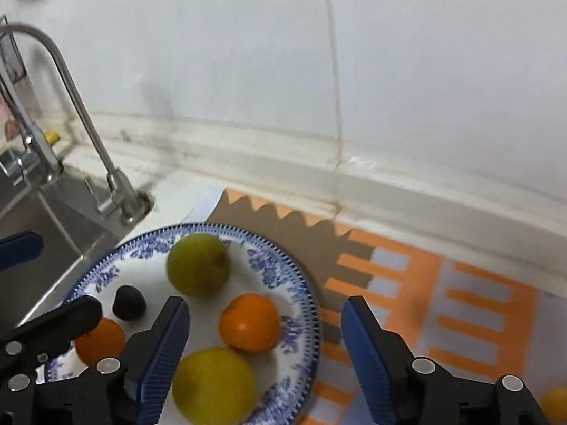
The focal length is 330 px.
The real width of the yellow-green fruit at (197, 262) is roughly 1.9 in.
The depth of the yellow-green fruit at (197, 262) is 9.1 in.
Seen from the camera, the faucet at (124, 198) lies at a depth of 13.5 in.
